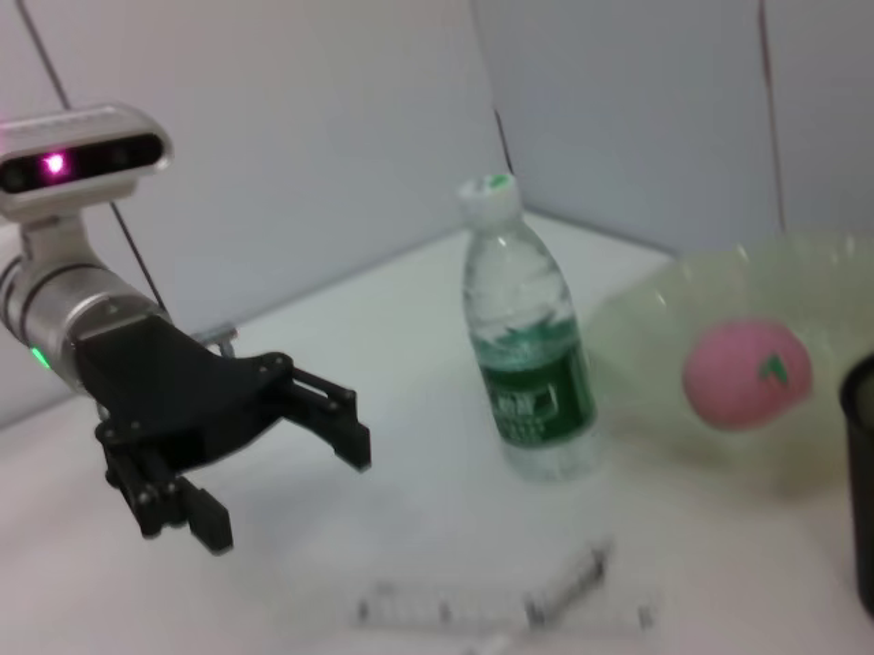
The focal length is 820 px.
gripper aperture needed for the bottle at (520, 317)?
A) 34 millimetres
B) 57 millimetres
B) 57 millimetres
